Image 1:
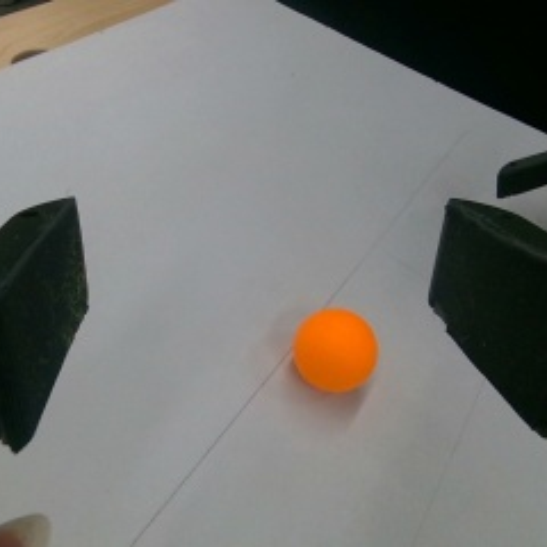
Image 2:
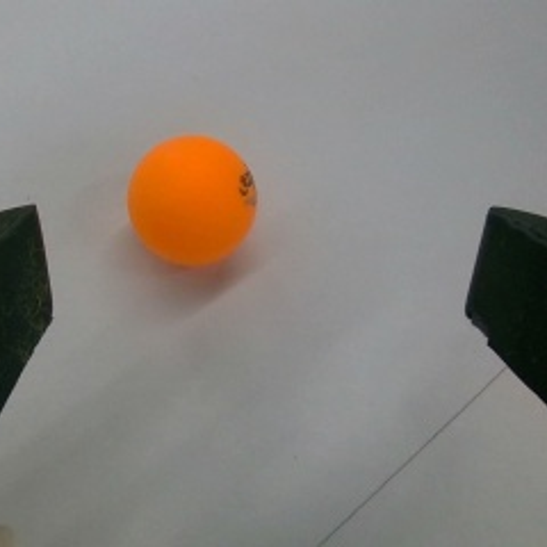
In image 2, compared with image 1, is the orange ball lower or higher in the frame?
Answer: Higher
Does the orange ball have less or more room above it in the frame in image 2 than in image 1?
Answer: Less
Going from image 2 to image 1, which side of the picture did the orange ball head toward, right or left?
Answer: Right
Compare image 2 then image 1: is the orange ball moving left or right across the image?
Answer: Right
